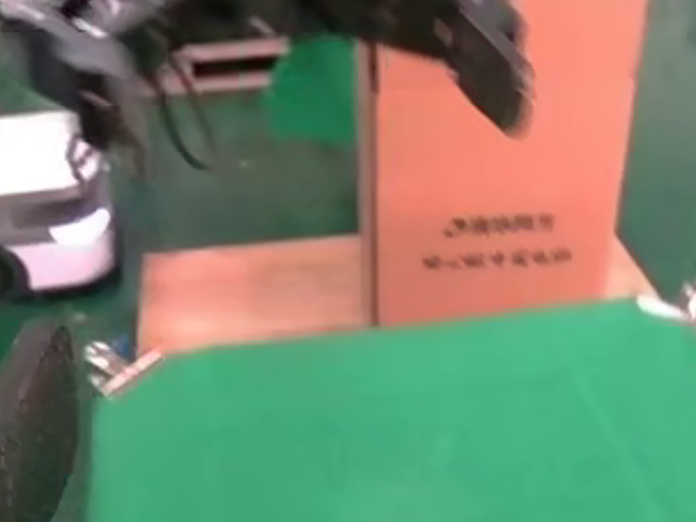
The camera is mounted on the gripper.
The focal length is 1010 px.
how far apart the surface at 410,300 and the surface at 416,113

around 226 millimetres

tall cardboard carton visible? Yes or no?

yes

